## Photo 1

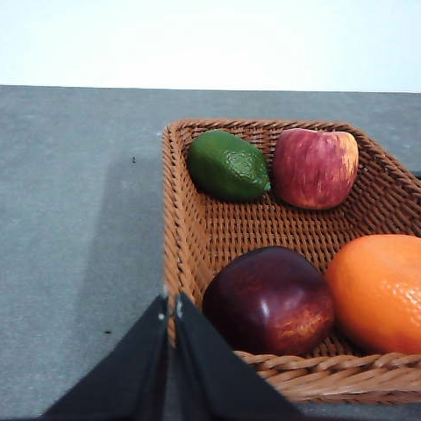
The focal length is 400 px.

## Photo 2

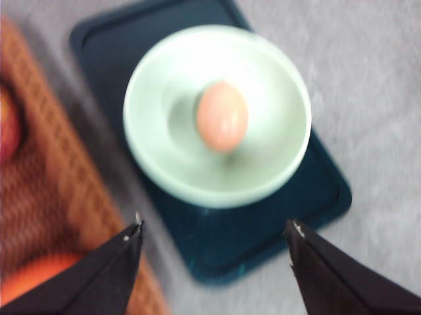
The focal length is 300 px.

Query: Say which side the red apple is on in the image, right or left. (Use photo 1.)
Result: right
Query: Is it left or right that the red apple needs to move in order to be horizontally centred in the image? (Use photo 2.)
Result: right
